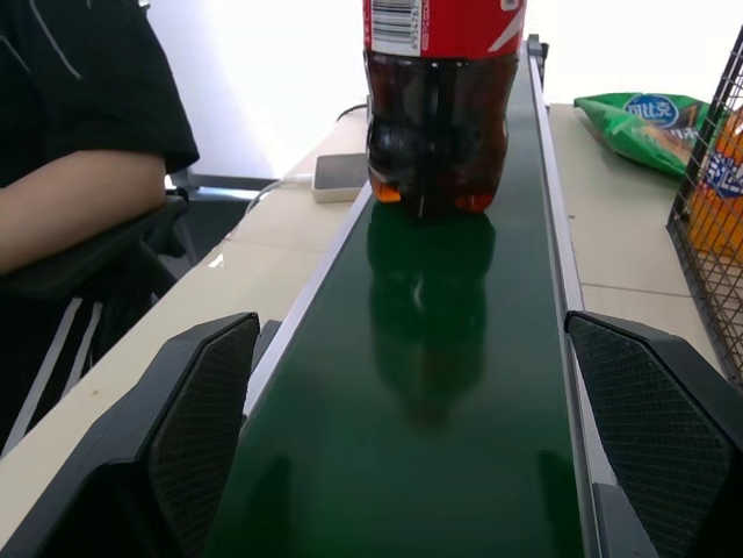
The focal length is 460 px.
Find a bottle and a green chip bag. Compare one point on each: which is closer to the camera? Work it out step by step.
Bottle: at (442, 57), depth ≈ 16.2 cm
Green chip bag: at (648, 128), depth ≈ 38.6 cm
Depths: 16.2 < 38.6
Closer: bottle
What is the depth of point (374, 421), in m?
0.118
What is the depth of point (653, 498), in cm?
7.2
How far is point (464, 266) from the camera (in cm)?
17.2
